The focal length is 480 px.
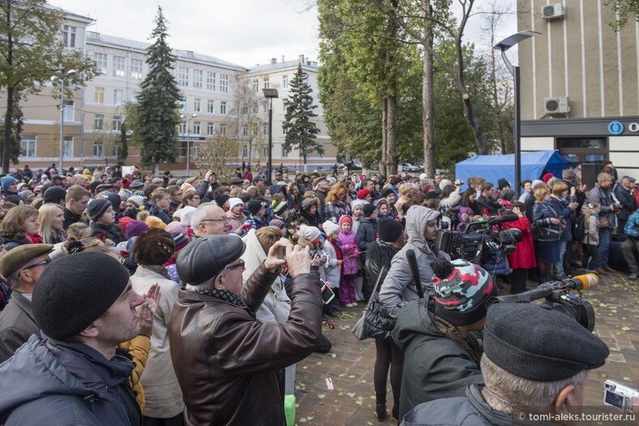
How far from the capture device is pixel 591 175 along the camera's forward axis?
14.6m

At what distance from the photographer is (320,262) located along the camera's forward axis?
5816 millimetres

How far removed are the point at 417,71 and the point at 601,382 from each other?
1911 centimetres

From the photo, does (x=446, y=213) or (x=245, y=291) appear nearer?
(x=245, y=291)

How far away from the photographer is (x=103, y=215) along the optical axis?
232 inches

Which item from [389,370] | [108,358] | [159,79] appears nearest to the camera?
[108,358]

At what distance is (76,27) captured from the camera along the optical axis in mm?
47125

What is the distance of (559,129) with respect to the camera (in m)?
20.2

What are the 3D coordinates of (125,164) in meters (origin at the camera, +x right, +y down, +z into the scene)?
(-22.02, -5.55, 54.06)

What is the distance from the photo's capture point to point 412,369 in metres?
2.55

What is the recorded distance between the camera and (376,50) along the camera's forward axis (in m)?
21.2

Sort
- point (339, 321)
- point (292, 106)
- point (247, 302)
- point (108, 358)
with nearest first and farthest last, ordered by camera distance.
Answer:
point (108, 358), point (247, 302), point (339, 321), point (292, 106)

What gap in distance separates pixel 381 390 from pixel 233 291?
260cm

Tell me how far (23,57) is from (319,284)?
2327 cm

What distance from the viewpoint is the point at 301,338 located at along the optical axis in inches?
87.6

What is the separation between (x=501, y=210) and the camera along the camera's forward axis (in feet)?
29.0

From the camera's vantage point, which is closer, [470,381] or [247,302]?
[470,381]

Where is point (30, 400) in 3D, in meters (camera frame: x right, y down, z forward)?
(-0.95, 0.62, 1.57)

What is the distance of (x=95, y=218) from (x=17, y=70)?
61.5ft

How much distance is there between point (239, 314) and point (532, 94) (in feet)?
71.4

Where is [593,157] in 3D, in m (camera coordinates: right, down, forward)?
(11.17, -2.26, 19.47)

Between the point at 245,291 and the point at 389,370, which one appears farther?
the point at 389,370

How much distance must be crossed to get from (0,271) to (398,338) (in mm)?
2589
